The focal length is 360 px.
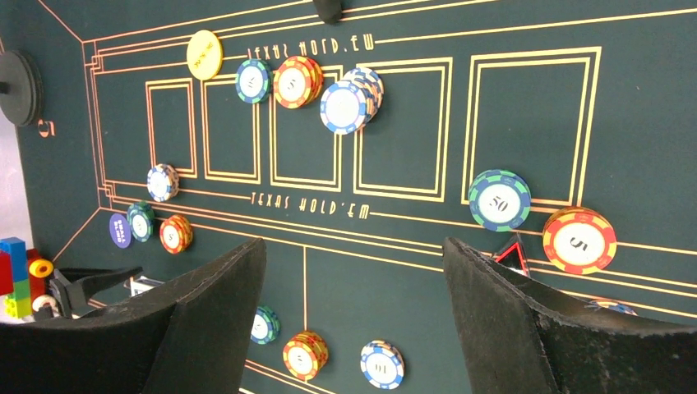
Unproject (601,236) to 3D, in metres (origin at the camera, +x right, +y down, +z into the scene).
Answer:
(0.151, 0.022, 0.217)

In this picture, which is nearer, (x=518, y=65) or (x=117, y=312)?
(x=117, y=312)

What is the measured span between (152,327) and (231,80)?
0.333m

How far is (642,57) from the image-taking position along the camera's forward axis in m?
0.211

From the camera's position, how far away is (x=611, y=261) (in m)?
0.233

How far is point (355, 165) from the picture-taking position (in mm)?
307

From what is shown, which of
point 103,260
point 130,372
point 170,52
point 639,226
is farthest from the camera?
point 103,260

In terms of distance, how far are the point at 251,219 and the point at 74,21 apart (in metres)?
0.370

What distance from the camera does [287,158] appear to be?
0.338 metres

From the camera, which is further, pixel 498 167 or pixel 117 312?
pixel 498 167

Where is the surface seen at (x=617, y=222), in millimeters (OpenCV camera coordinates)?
(170, 13, 228)

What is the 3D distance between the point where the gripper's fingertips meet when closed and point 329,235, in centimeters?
18.4

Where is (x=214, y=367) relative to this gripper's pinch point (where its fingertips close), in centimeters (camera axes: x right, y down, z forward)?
(-3.6, 1.9, -5.2)

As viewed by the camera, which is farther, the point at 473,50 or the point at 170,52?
the point at 170,52

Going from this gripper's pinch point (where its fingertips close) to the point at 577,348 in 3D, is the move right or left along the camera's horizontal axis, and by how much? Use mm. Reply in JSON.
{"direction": "right", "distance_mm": 40}

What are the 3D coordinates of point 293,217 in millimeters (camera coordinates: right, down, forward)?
(-59, 16, 345)

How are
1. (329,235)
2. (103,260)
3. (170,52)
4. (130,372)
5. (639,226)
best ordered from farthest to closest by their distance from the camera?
(103,260) → (170,52) → (329,235) → (639,226) → (130,372)

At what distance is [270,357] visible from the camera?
38.9 centimetres

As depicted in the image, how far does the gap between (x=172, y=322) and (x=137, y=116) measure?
17.32 inches

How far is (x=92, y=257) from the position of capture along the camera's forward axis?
0.524 meters

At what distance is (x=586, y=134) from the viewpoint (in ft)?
0.752

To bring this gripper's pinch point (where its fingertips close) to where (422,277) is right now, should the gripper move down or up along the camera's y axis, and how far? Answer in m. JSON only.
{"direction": "down", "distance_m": 0.036}

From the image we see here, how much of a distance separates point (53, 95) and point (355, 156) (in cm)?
49.2

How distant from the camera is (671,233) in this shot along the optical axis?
0.217 meters

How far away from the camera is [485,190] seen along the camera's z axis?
25.0 cm

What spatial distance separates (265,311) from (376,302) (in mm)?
128

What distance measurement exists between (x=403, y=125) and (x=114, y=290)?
0.487 meters
